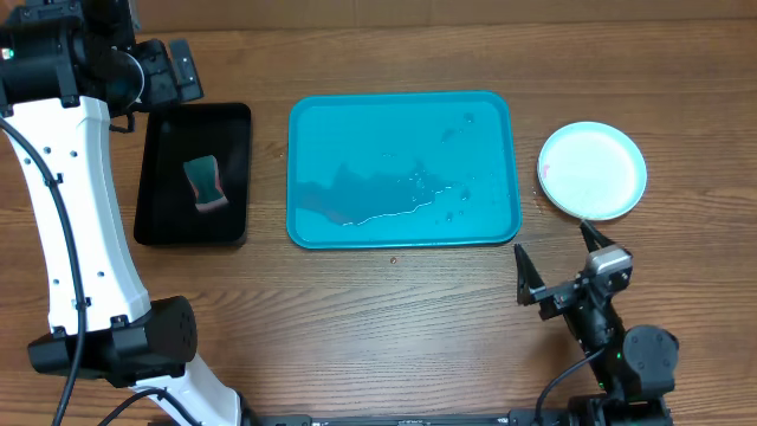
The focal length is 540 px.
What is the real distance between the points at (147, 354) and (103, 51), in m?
0.249
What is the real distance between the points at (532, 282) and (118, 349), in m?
0.467
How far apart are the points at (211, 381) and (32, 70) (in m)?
0.378
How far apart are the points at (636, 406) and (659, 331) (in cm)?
10.7
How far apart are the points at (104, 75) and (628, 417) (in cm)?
63.3
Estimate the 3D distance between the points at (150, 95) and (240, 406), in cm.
39.3
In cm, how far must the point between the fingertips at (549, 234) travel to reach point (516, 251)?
5.1
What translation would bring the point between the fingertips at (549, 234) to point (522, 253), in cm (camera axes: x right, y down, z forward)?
-4.2, 2.4, -2.2
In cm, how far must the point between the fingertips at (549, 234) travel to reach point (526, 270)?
7.3
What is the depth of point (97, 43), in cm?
43.6
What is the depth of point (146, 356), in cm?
43.3
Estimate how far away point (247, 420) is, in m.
0.691
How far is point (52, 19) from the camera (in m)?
0.400
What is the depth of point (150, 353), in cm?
42.3
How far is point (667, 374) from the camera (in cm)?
55.3
